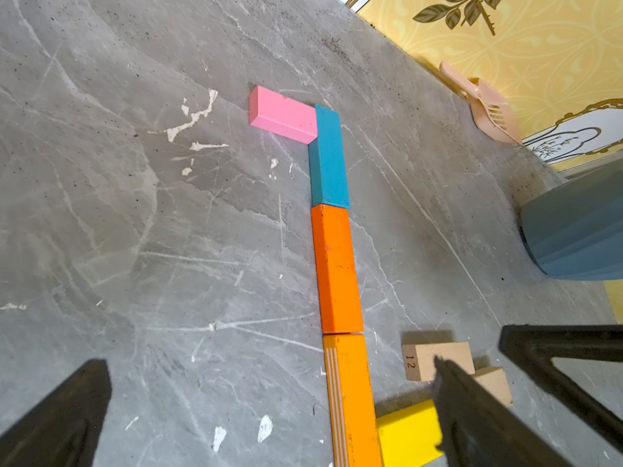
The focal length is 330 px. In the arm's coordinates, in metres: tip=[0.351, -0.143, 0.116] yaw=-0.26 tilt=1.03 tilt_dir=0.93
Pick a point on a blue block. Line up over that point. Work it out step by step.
Blue block: at (326, 153)
Spot straight below the gripper: (158, 370)
Offset right in the image ≈ 0.117 m
Offset up in the image ≈ 0.155 m
Image right, in the arm's axes = (cos(yaw), sin(yaw)) = (cos(-0.26), sin(-0.26)) = (0.966, -0.257)
Image up, in the arm's axes = (-sin(yaw), cos(yaw)) = (0.257, 0.966)
Move = offset right × image right + offset up × image up = 0.117 × (0.966, -0.257) + 0.155 × (0.257, 0.966) = (0.153, 0.120) m
New position = tip + move = (0.351, -0.143) + (0.153, 0.120) = (0.504, -0.023) m
Length of the move = √(0.153² + 0.120²) = 0.194 m
Lined up already (within 0.02 m)? 0.194 ≥ 0.02, so no
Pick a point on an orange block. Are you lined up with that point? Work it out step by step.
Orange block: at (339, 300)
Spot straight below the gripper: (158, 370)
Offset right in the image ≈ 0.121 m
Offset up in the image ≈ 0.042 m
Image right, in the arm's axes = (cos(yaw), sin(yaw)) = (cos(-0.26), sin(-0.26)) = (0.966, -0.257)
Image up, in the arm's axes = (-sin(yaw), cos(yaw)) = (0.257, 0.966)
Move = offset right × image right + offset up × image up = 0.121 × (0.966, -0.257) + 0.042 × (0.257, 0.966) = (0.128, 0.009) m
New position = tip + move = (0.351, -0.143) + (0.128, 0.009) = (0.479, -0.134) m
Length of the move = √(0.128² + 0.009²) = 0.128 m
Lined up (within 0.02 m)? 0.128 ≥ 0.02, so no
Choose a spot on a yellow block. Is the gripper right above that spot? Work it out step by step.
Yellow block: at (409, 430)
Spot straight below the gripper: (158, 370)
Offset right in the image ≈ 0.177 m
Offset up in the image ≈ -0.037 m
Image right, in the arm's axes = (cos(yaw), sin(yaw)) = (cos(-0.26), sin(-0.26)) = (0.966, -0.257)
Image up, in the arm's axes = (-sin(yaw), cos(yaw)) = (0.257, 0.966)
Move = offset right × image right + offset up × image up = 0.177 × (0.966, -0.257) + (-0.037) × (0.257, 0.966) = (0.161, -0.081) m
New position = tip + move = (0.351, -0.143) + (0.161, -0.081) = (0.512, -0.224) m
Length of the move = √(0.161² + (-0.081)²) = 0.180 m
Lined up (within 0.02 m)? 0.180 ≥ 0.02, so no
